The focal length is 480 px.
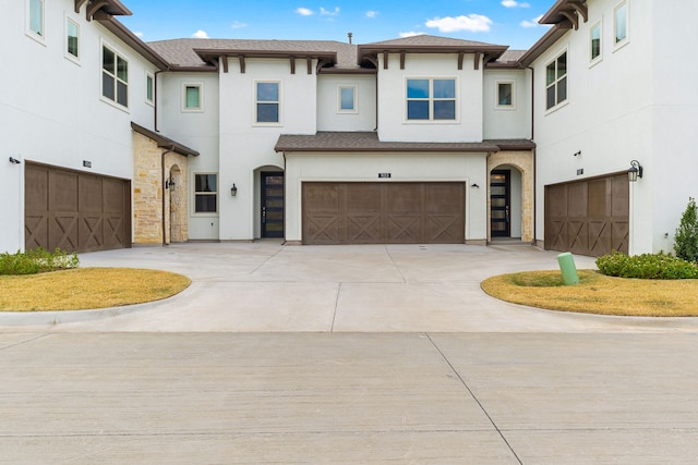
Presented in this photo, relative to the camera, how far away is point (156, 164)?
715 inches

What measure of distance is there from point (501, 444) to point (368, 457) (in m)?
0.95

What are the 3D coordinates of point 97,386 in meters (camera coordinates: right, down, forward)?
(-2.32, 1.42, 4.40)

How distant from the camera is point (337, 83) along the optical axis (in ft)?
67.9

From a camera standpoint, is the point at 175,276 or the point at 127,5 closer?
the point at 175,276

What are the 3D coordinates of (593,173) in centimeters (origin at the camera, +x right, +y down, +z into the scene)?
(739, -178, 1438)

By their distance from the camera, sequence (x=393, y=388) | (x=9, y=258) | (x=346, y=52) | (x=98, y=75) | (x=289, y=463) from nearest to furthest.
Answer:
(x=289, y=463) → (x=393, y=388) → (x=9, y=258) → (x=98, y=75) → (x=346, y=52)

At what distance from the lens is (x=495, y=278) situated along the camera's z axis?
10.4 metres

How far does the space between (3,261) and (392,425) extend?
9.65m

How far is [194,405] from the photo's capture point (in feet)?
13.0

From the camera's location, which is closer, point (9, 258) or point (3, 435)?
point (3, 435)

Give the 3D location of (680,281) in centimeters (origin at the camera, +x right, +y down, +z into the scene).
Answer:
(641, 95, 922)

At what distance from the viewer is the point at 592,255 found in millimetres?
14641

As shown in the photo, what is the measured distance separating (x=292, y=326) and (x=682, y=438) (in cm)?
483

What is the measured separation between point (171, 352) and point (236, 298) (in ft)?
10.2

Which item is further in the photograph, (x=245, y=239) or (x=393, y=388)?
(x=245, y=239)

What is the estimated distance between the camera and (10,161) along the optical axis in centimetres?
1170

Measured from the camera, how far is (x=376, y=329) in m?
6.80

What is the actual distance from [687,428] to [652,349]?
252cm

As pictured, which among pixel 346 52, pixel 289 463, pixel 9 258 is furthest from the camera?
pixel 346 52

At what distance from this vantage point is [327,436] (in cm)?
343

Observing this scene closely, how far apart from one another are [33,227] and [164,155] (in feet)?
20.6

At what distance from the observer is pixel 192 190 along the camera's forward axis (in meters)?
20.6
